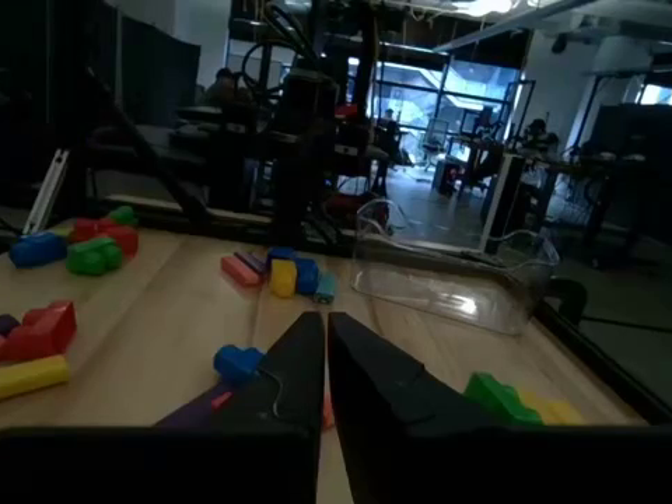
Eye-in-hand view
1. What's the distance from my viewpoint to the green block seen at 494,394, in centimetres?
Approximately 38.3 centimetres.
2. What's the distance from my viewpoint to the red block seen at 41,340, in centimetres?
Approximately 36.8 centimetres.
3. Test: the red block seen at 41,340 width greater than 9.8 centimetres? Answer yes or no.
No.
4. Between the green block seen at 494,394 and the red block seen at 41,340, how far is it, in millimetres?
Approximately 379 millimetres.
